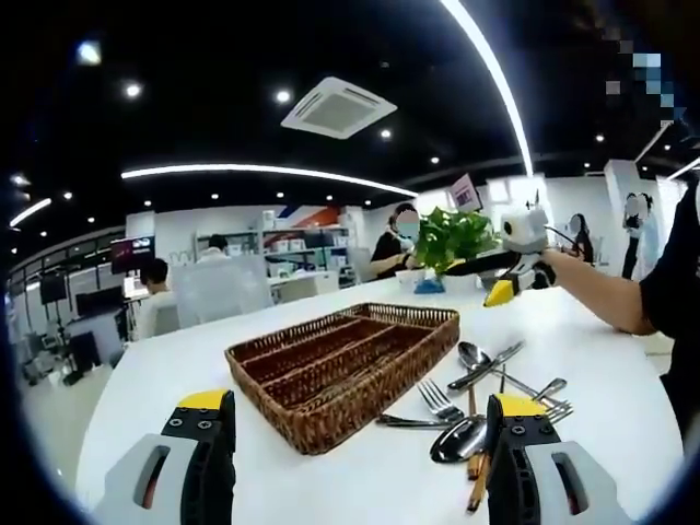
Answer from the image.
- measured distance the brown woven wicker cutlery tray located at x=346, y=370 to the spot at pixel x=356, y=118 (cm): 253.1
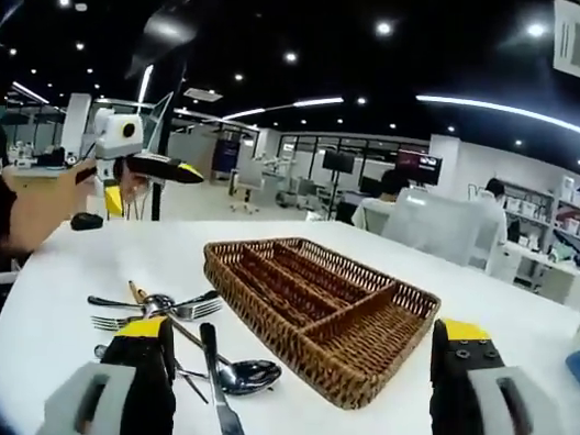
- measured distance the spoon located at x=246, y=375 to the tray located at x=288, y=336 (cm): 6.1
